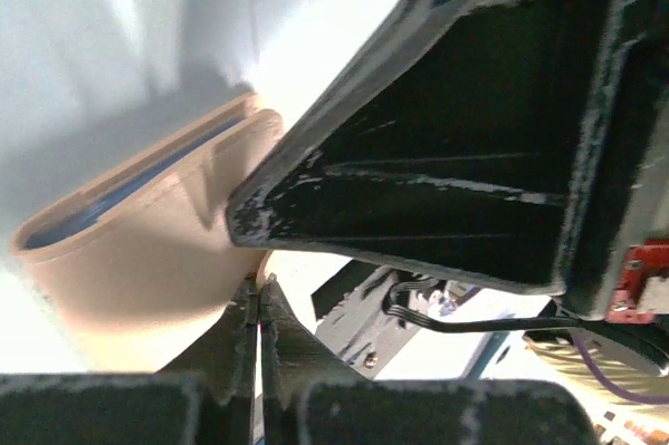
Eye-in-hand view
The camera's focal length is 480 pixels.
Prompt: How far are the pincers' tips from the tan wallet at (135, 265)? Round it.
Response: Approx. 2 inches.

